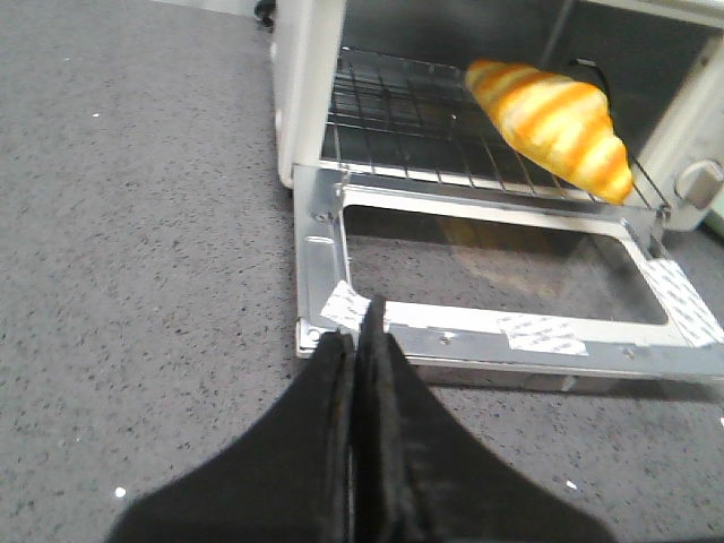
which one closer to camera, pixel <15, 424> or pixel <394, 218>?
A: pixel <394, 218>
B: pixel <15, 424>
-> B
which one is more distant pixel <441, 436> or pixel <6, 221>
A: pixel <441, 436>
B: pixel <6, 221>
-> B
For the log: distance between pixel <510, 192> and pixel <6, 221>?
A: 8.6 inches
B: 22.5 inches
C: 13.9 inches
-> C
